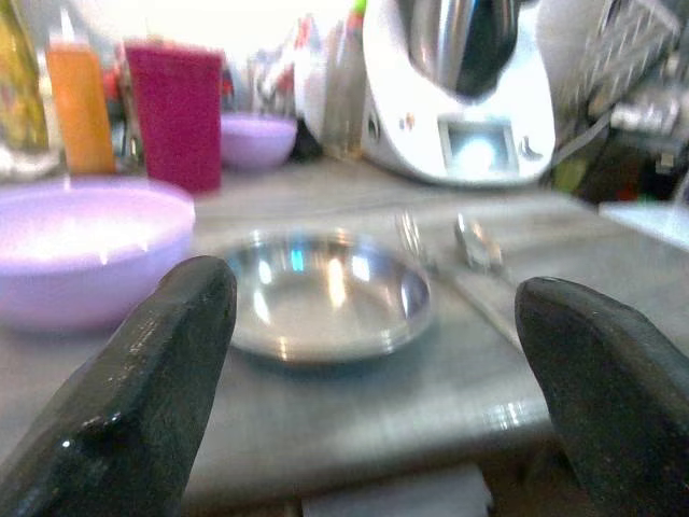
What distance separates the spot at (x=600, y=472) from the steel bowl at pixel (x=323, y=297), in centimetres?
24cm

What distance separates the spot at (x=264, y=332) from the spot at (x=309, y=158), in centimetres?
45cm

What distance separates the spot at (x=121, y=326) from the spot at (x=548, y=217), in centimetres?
53cm

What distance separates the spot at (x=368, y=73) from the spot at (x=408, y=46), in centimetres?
9cm

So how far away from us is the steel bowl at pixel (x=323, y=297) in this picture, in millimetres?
304mm

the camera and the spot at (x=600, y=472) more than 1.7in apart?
yes

